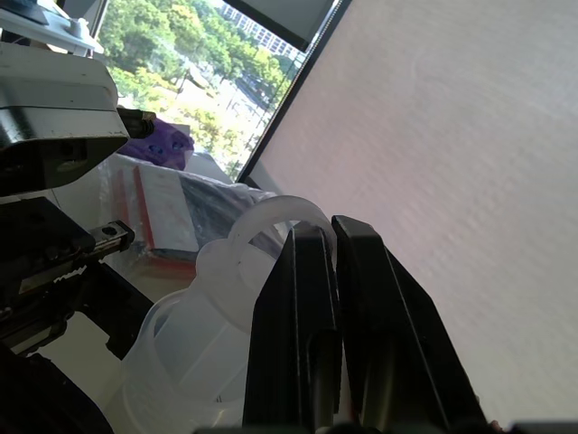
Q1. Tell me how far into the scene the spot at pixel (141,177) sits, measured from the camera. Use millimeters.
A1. I'd say 443 mm.

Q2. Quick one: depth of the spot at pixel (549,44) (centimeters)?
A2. 55.3 cm, roughly.

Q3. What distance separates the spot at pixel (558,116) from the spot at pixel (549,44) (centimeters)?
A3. The distance is about 11.6 cm.

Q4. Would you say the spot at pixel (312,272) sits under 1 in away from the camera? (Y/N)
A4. N

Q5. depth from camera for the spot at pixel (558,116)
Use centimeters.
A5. 54.7 cm, roughly.

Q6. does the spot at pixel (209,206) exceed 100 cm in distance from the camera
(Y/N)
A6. N

